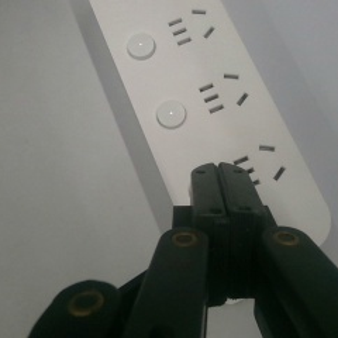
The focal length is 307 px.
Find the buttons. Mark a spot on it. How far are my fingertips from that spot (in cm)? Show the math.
Where the fingertips would meet: pixel (208, 186), depth ≈ 11.2 cm
Buttons: pixel (169, 113), depth ≈ 15.6 cm
Forward = object depth - fingertip depth = 15.6 - 11.2 = 4.4 cm
Right of the fingertips ≈ -1.6 cm
Down from the fingertips ≈ -3.5 cm
Total distance = √(forward² + right² + down²) = √(4.4² + (-1.6)² + (-3.5)²) = 5.8 cm
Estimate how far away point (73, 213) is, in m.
0.180
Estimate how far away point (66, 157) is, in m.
0.187
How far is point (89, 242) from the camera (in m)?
0.176
